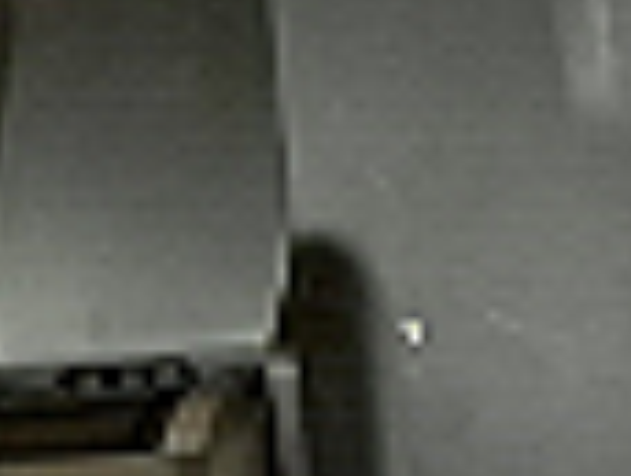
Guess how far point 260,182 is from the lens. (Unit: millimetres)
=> 471 millimetres
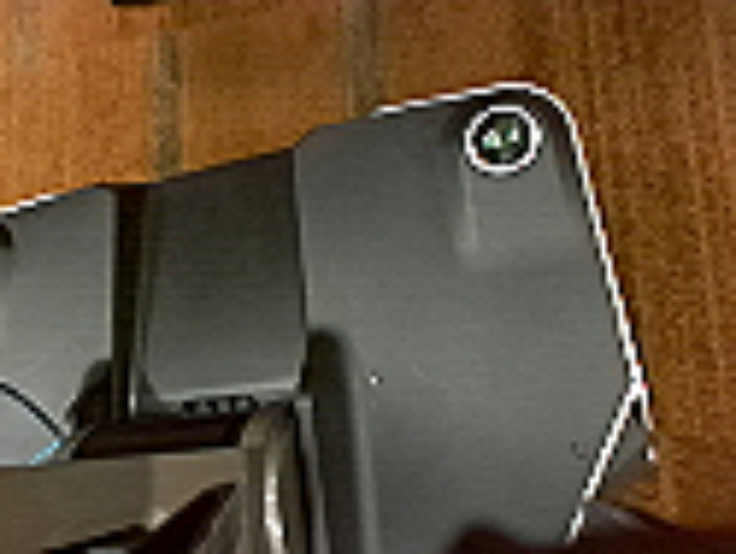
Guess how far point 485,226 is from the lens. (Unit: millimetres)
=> 418 millimetres
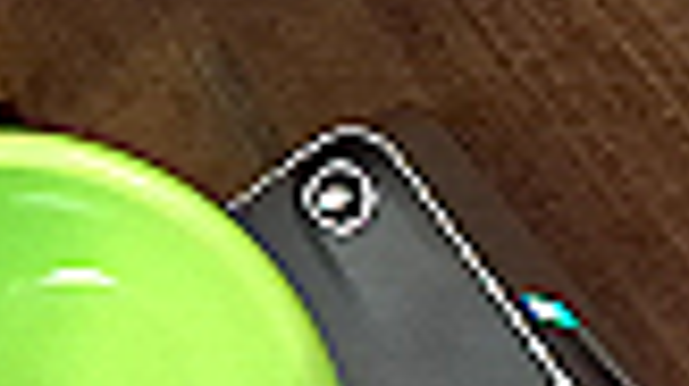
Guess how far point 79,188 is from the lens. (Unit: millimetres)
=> 140 millimetres
